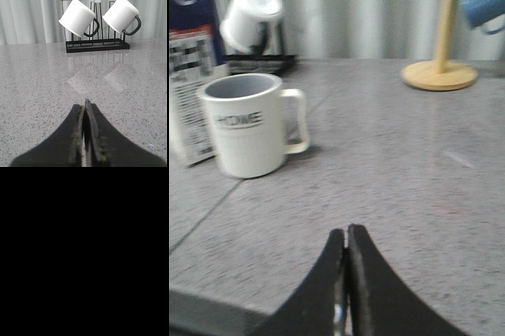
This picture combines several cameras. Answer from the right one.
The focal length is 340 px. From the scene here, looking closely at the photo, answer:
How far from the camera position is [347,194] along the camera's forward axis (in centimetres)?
34.5

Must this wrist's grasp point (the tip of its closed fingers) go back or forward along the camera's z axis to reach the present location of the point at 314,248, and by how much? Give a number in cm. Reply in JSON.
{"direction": "forward", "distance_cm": 16.8}

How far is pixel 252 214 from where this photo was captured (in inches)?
13.07

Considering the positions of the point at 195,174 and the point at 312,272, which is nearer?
the point at 312,272

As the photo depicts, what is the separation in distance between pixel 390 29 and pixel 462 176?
494 millimetres

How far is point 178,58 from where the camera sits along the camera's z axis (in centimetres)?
36.8

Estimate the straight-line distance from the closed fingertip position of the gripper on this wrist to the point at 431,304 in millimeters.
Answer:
143

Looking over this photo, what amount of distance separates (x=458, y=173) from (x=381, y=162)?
0.278 feet

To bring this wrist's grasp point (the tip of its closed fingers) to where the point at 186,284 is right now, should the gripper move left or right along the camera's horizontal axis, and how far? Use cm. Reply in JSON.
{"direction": "left", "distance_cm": 11.8}

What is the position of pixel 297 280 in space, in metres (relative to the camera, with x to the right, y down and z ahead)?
(-0.029, 0.084, 0.260)

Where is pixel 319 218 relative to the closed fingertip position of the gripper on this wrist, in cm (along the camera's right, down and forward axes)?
(-2.1, 1.7, 20.0)

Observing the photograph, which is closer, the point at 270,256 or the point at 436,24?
the point at 270,256

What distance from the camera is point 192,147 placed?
41.3 cm

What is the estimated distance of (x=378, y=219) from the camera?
309 millimetres

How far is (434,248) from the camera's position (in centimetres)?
27.4

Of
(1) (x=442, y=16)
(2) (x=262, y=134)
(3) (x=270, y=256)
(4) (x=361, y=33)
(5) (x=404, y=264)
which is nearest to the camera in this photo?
(5) (x=404, y=264)

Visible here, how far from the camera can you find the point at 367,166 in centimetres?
38.7

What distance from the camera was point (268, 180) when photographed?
38.0cm

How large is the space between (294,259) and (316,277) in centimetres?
20.2

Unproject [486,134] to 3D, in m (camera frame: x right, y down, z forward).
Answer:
(0.189, -0.043, 0.428)

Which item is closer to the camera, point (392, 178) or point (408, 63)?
point (392, 178)

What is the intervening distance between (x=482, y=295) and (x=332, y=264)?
0.612ft

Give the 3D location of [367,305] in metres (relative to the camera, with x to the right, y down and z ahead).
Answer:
(0.006, 0.028, 0.071)

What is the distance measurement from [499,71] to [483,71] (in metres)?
0.028

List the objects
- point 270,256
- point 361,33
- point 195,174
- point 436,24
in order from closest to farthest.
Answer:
point 270,256
point 195,174
point 436,24
point 361,33

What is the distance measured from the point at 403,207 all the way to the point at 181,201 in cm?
22.4

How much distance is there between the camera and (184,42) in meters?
0.366
